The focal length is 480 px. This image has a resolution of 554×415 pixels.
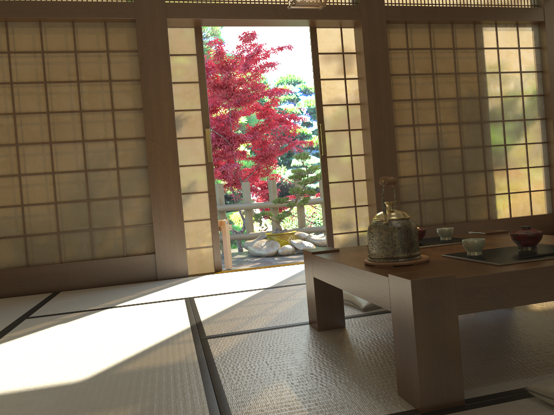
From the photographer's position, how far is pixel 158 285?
3.79 metres

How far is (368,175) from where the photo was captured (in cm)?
464

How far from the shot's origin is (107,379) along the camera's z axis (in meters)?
1.70

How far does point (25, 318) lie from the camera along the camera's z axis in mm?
2921

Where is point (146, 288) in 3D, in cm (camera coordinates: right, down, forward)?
(-99, 62, 366)

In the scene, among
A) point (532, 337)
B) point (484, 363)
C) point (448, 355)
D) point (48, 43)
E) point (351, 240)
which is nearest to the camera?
point (448, 355)

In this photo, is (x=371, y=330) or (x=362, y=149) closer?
(x=371, y=330)

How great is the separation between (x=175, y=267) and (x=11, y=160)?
158cm

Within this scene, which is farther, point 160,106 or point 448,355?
point 160,106

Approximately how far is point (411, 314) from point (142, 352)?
4.01ft

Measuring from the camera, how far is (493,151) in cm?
492

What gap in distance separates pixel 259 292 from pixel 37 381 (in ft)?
5.16

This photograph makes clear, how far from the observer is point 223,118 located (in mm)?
7719

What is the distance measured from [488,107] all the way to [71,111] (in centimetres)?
400

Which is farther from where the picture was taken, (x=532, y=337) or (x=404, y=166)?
(x=404, y=166)

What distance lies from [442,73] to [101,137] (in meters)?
3.31

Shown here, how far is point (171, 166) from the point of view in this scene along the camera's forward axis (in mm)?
4099

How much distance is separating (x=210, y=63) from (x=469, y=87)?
12.2ft

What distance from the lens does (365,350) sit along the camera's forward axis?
5.86ft

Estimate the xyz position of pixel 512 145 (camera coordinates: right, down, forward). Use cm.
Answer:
(244, -65, 497)

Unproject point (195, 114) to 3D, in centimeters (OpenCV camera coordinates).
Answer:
(-74, -85, 435)

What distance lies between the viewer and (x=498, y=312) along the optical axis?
217cm

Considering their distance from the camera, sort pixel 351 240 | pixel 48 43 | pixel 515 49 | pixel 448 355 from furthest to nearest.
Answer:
1. pixel 515 49
2. pixel 351 240
3. pixel 48 43
4. pixel 448 355
